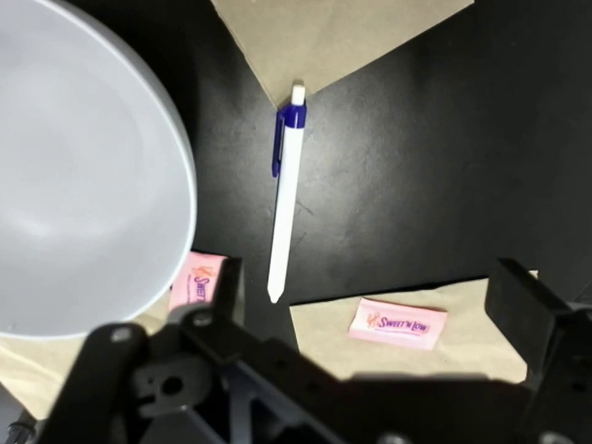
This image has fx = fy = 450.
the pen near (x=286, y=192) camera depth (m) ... 0.25
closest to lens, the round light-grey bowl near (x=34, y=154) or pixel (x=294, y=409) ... pixel (x=294, y=409)
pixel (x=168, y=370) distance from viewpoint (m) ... 0.11
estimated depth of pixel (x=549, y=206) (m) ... 0.28
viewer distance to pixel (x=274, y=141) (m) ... 0.25
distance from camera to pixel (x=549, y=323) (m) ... 0.13
